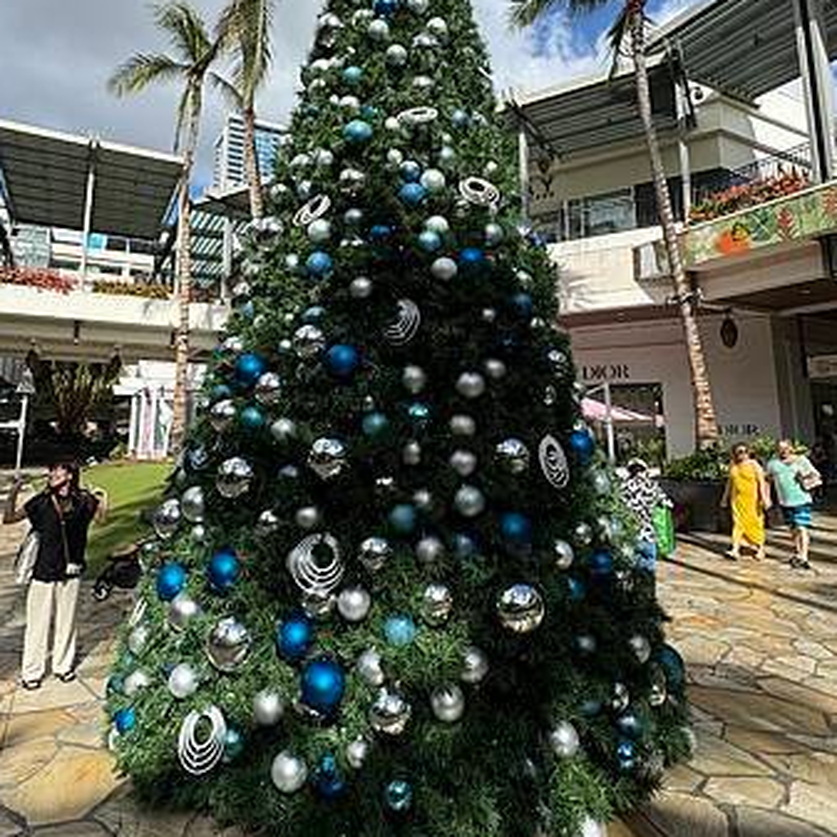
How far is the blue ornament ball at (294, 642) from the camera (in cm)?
269.7
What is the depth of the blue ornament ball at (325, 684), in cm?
259.4
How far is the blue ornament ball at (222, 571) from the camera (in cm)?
289.5
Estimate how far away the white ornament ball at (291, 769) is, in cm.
258.4
